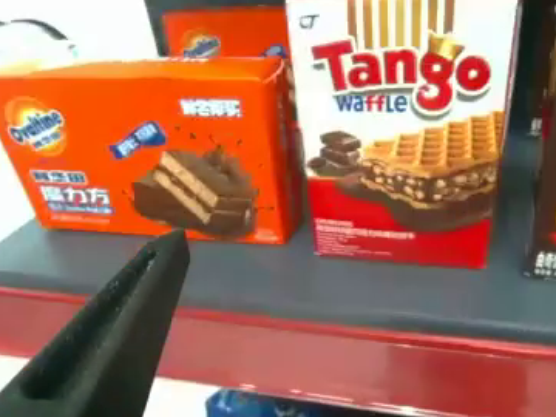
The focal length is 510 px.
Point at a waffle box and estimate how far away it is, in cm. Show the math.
Location: (402, 128)
Edge pixels: (303, 132), (504, 132)
Span in pixels = 504 − 303 = 201 px
Actual span ≈ 9.6 cm
Depth = focal length × actual span ÷ span in pixels = 510 × 9.6 ÷ 201 = 24.4 cm
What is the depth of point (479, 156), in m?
0.240
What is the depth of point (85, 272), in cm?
30.6
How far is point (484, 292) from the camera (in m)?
0.262
